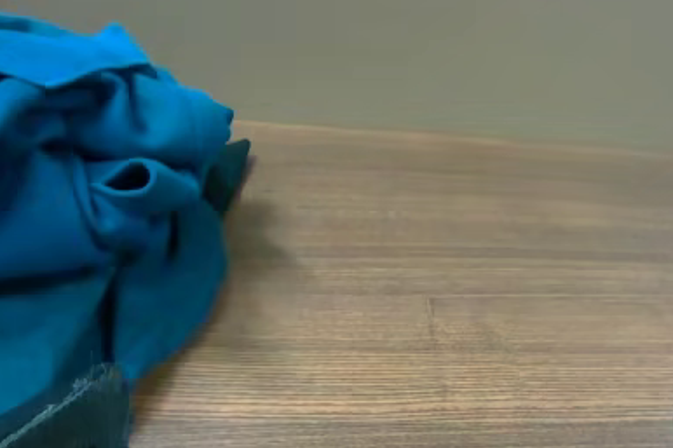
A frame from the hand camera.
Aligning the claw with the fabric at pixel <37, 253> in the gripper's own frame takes 6.5 in left and 2.5 in down.
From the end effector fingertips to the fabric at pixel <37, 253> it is 8.9 in.
